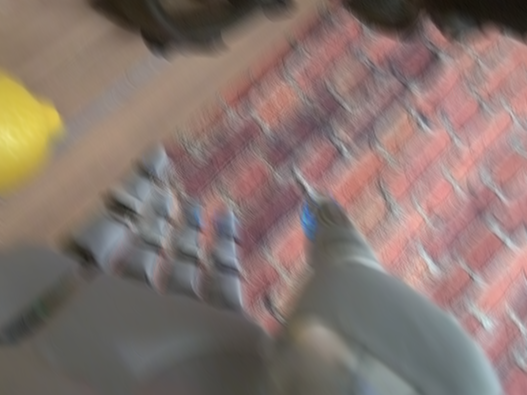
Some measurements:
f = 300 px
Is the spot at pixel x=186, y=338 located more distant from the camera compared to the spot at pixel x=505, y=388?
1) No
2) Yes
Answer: 1
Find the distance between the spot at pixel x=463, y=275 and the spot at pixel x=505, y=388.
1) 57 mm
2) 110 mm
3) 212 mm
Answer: 3
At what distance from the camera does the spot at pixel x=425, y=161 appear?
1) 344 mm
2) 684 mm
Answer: 2
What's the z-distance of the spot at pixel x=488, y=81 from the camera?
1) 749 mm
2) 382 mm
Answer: 1
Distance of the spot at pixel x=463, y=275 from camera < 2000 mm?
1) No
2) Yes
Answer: 2
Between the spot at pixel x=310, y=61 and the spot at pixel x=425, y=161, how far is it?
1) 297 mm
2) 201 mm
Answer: 1
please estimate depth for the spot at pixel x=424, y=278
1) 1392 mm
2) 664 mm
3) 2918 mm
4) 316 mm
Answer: 2
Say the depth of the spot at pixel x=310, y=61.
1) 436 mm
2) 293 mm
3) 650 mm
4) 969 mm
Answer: 3
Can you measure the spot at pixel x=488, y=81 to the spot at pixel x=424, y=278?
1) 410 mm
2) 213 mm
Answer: 1
